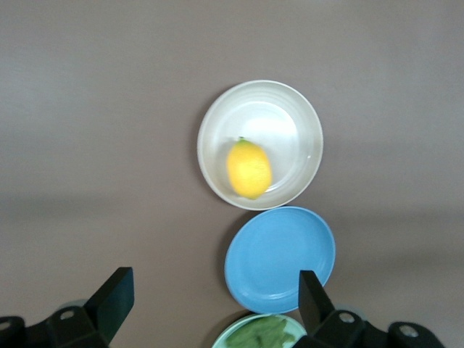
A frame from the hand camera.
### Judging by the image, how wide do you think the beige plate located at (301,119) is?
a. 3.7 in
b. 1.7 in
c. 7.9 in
c. 7.9 in

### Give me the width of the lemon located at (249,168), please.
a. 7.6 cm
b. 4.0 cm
a. 7.6 cm

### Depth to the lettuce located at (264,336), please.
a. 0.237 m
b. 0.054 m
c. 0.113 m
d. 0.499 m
d. 0.499 m

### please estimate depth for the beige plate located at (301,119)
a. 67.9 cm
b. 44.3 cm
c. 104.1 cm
b. 44.3 cm

